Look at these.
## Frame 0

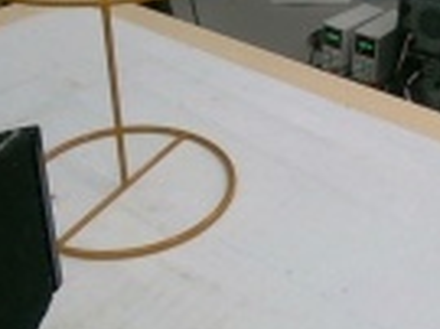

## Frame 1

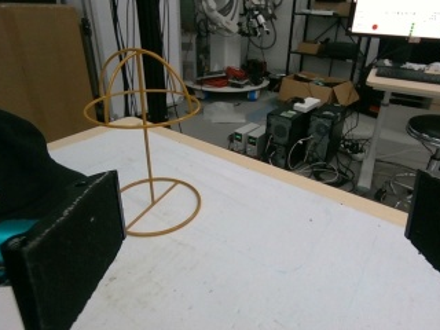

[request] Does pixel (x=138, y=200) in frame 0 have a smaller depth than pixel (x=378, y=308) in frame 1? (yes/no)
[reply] No
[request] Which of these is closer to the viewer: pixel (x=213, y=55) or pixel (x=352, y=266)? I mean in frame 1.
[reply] Pixel (x=352, y=266)
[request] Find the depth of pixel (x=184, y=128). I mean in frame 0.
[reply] 60.6 centimetres
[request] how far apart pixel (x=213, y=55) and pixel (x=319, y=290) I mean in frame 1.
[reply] 322.0 centimetres
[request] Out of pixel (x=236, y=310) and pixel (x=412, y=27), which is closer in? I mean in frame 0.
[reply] Pixel (x=236, y=310)
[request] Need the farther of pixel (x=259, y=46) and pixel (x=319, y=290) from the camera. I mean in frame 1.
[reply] Pixel (x=259, y=46)
